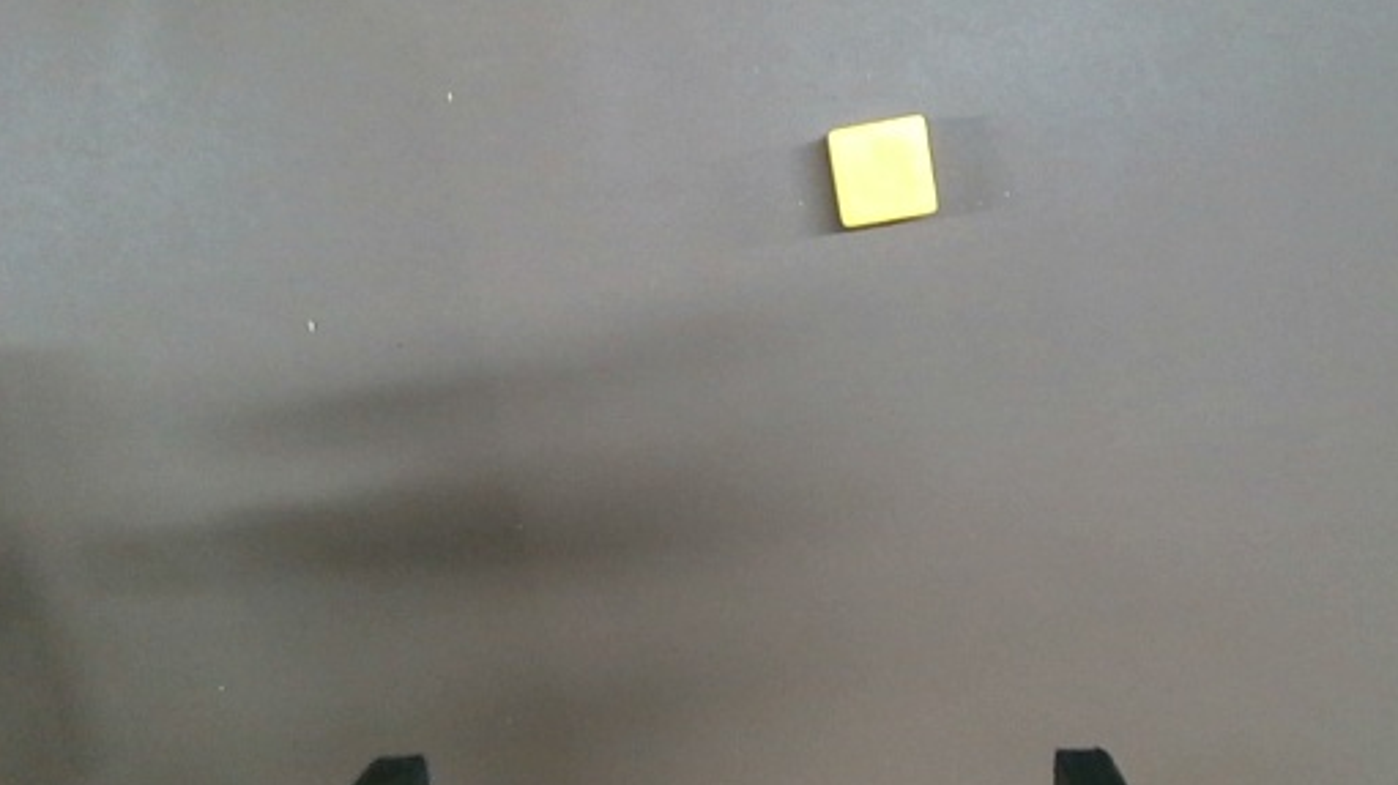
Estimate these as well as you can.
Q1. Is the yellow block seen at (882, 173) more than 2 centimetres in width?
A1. yes

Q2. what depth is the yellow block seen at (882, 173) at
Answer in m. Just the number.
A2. 0.538

